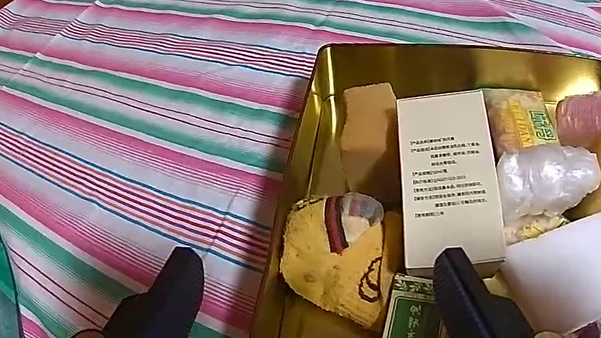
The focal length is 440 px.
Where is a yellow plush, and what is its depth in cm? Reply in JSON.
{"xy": [334, 266], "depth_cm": 21.8}
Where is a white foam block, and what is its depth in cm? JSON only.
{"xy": [588, 269], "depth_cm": 19.5}
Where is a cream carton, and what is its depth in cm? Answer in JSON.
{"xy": [449, 180], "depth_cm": 21.5}
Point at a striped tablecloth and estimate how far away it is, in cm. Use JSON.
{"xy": [127, 94], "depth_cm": 38.9}
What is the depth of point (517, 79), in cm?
32.7
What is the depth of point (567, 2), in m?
0.44
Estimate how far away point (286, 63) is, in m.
0.40
